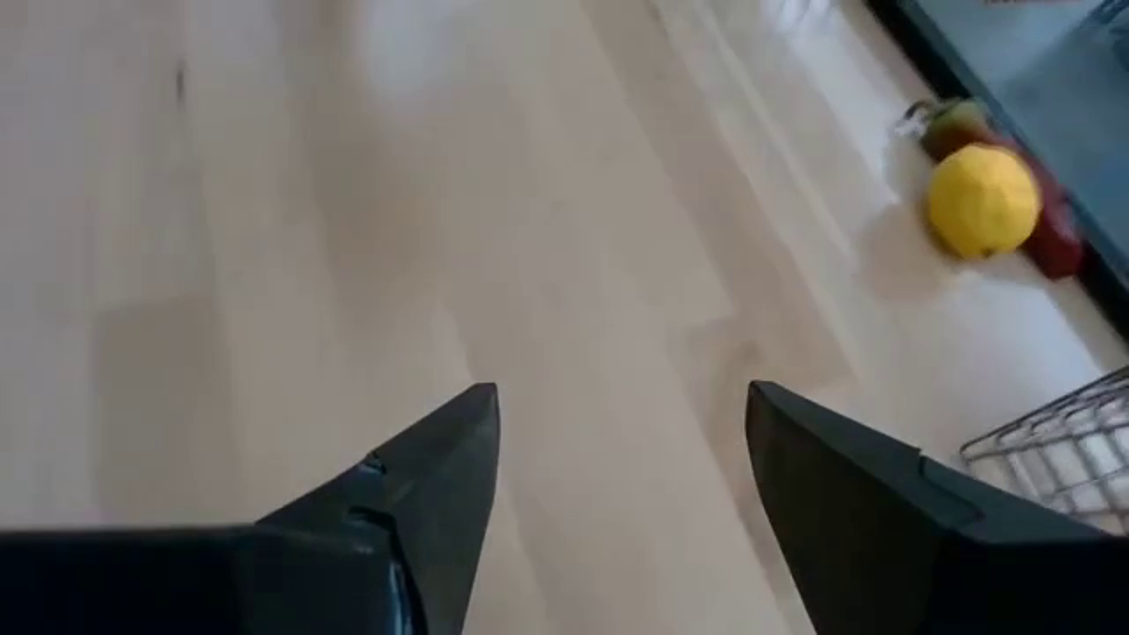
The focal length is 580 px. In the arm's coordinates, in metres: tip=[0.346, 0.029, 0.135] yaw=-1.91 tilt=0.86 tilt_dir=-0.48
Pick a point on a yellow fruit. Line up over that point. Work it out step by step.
Yellow fruit: at (985, 203)
Going straight down, the gripper lands at: (533, 521)
Gap right in the picture: about 0.243 m
Gap up in the picture: about 0.168 m
Picture right, in the arm's axes = (cos(yaw), sin(yaw)) = (cos(-1.91), sin(-1.91)) = (-0.333, -0.943)
Picture up, in the arm's axes = (-sin(yaw), cos(yaw)) = (0.943, -0.333)
Move = gap right * picture right + gap up * picture up = 0.243 * (-0.333, -0.943) + 0.168 * (0.943, -0.333) = (0.078, -0.285) m
Target = tip + move = (0.346, 0.029) + (0.078, -0.285) = (0.424, -0.256) m
Distance to move = sqrt(0.078^2 + (-0.285)^2) = 0.295 m
Lined up before moving (within 0.02 m)? 0.295 >= 0.02, so no
